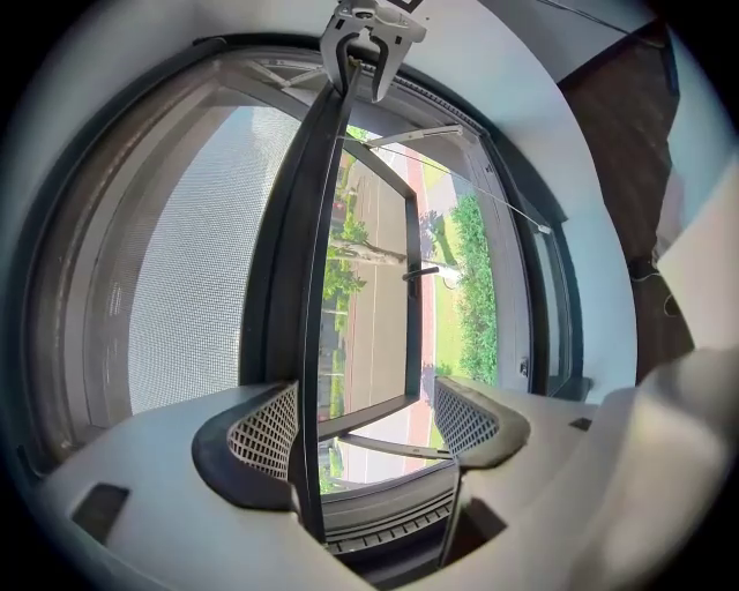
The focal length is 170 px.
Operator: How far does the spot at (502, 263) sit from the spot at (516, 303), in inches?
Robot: 3.8 in or so.
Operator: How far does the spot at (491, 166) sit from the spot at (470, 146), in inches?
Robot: 6.9 in or so.
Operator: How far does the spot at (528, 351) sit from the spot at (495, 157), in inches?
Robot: 18.5 in or so.
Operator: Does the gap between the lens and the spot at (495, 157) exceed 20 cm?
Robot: Yes.
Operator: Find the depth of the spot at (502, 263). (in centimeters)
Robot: Looks like 33.1 cm.
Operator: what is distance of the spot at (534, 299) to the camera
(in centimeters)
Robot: Its depth is about 25.1 cm.
